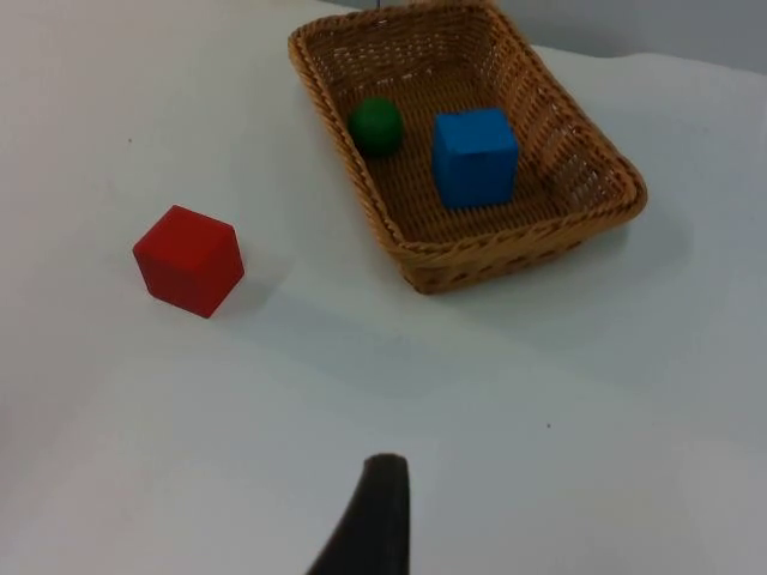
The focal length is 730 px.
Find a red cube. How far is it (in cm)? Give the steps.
Pixel: (187, 258)
Edge pixels: (140, 240), (240, 280)
Apparent size = sqrt((240 - 140)**2 + (280 - 240)**2) = 108 px
Actual size ~ 7.3 cm
Distance = focal length * actual size / apparent size = 730 * 7.3 / 108 = 49.3 cm
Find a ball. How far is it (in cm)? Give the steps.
Pixel: (376, 125)
Edge pixels: (364, 101), (391, 154)
Apparent size = sqrt((391 - 364)**2 + (154 - 101)**2) = 59 px
Actual size ~ 4.6 cm
Distance = focal length * actual size / apparent size = 730 * 4.6 / 59 = 56.9 cm
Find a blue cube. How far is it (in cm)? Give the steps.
Pixel: (473, 156)
Edge pixels: (470, 111), (481, 206)
Apparent size = sqrt((481 - 470)**2 + (206 - 111)**2) = 96 px
Actual size ~ 6.9 cm
Distance = focal length * actual size / apparent size = 730 * 6.9 / 96 = 52.5 cm
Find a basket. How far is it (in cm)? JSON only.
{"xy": [479, 258], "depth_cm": 45.6}
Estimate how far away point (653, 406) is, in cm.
45.7
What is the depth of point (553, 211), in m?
0.552
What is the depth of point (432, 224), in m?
0.541
